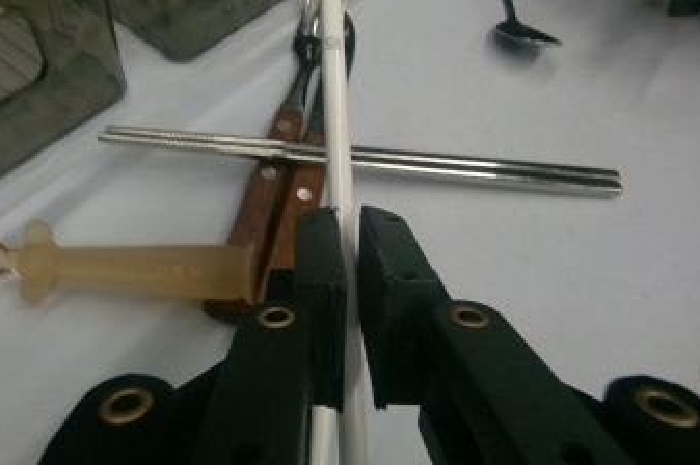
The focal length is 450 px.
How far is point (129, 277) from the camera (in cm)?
14.7
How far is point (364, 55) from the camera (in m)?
0.25
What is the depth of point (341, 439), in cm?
8.8
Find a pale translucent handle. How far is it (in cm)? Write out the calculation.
Location: (190, 272)
Endpoints: (13, 262), (252, 262)
Size in pixels = 252 - 13 = 239 px
Real size ≈ 7.8 cm
Distance = focal length · real size / size in pixels = 450 · 7.8 / 239 = 14.7 cm
